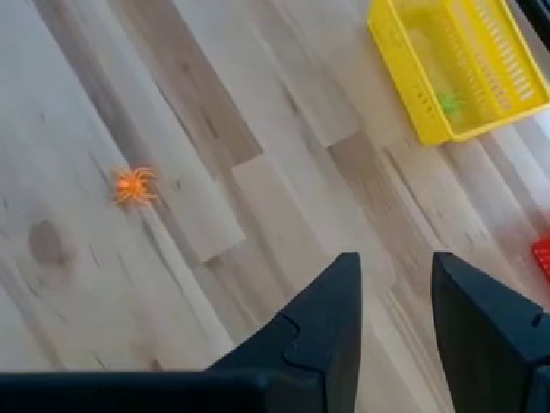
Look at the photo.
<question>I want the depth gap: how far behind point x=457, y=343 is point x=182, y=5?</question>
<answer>29.7 centimetres</answer>
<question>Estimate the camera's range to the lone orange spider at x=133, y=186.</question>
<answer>34.0 centimetres</answer>
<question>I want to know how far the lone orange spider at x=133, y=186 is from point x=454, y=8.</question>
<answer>31.8 centimetres</answer>
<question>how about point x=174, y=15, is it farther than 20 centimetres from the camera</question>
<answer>Yes</answer>
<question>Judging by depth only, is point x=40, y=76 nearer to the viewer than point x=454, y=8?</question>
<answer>Yes</answer>
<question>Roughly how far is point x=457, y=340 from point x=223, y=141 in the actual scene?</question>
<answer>29.5 centimetres</answer>
